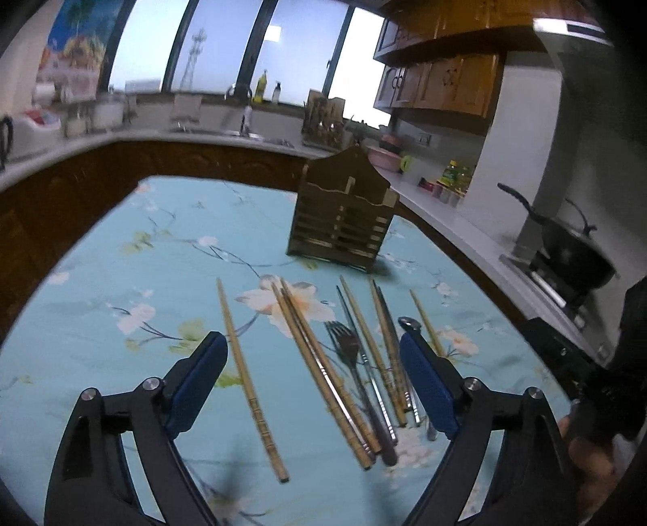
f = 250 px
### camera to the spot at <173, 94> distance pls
1318 millimetres

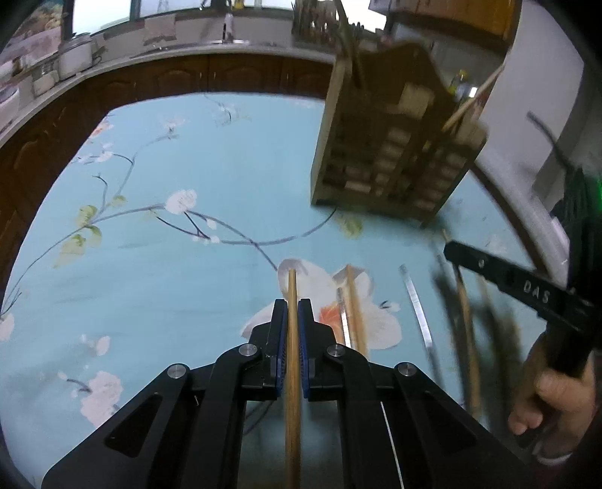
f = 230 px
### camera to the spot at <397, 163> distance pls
177 millimetres

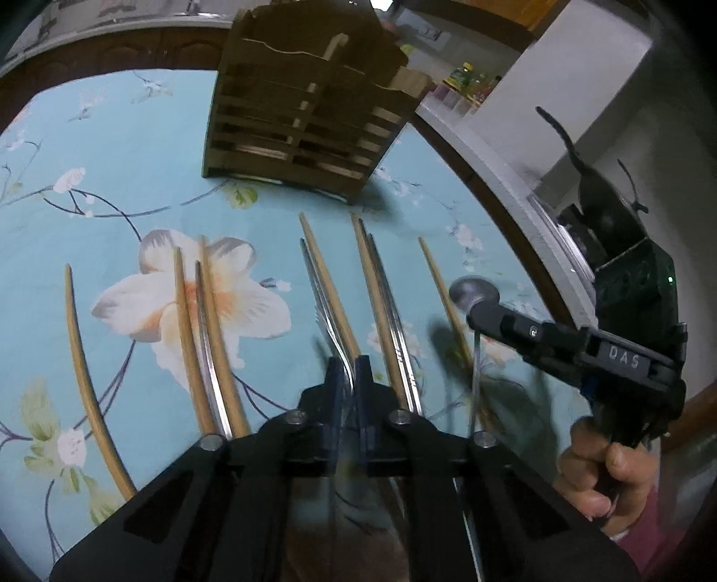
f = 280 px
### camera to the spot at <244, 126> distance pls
163 millimetres

